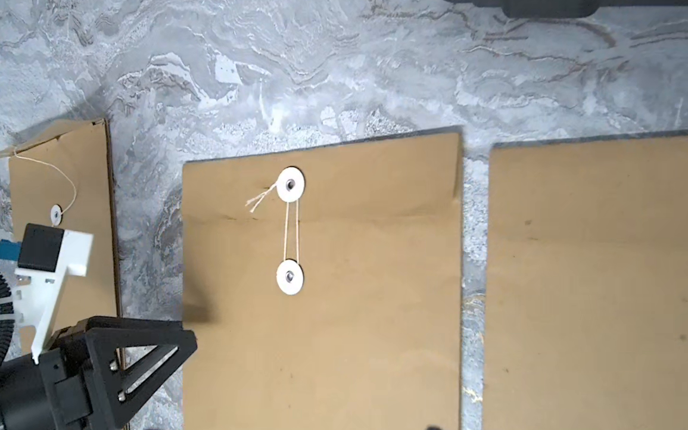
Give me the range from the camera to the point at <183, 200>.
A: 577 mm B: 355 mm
B
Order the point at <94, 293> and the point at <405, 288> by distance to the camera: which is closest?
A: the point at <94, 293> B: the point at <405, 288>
B
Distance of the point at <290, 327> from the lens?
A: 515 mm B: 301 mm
B
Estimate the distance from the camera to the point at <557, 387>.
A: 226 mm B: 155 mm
A
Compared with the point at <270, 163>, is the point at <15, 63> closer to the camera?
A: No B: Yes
A
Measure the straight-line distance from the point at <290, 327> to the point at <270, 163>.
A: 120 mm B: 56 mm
A
